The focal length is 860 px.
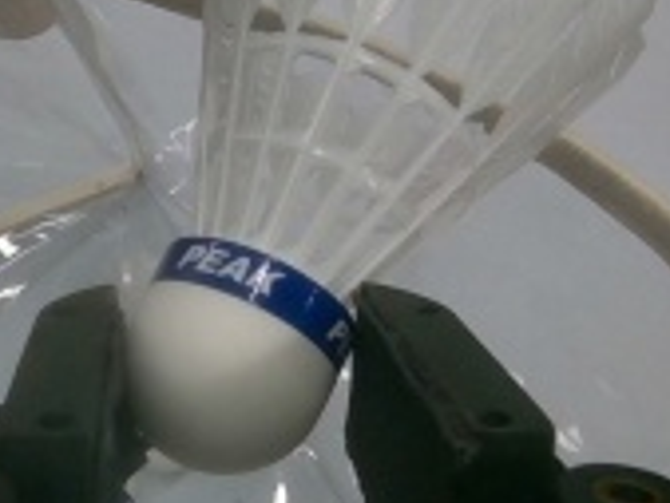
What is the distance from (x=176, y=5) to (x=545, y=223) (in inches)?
11.55

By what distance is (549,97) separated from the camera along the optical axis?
0.401 feet

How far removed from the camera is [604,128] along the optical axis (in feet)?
1.61

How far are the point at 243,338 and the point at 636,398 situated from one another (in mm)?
362

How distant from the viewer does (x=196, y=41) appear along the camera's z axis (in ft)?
1.40

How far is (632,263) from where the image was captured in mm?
455

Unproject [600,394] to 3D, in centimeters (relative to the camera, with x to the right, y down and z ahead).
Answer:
(11.6, 6.5, 41.4)

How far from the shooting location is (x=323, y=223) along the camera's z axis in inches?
4.02

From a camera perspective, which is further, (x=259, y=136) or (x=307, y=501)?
(x=307, y=501)

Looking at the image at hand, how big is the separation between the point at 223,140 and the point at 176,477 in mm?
240

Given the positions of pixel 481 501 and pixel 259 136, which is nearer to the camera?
pixel 481 501

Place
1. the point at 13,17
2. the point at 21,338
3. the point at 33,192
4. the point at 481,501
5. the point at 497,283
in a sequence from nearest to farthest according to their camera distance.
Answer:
1. the point at 481,501
2. the point at 13,17
3. the point at 21,338
4. the point at 33,192
5. the point at 497,283

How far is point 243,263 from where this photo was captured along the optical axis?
0.317 ft

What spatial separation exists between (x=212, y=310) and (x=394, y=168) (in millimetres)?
29

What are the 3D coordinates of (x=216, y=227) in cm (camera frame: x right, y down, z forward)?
(-1.5, -0.3, 10.4)

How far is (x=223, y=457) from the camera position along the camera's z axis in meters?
0.09

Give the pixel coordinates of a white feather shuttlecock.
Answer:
(346,85)

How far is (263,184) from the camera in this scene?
10.4cm
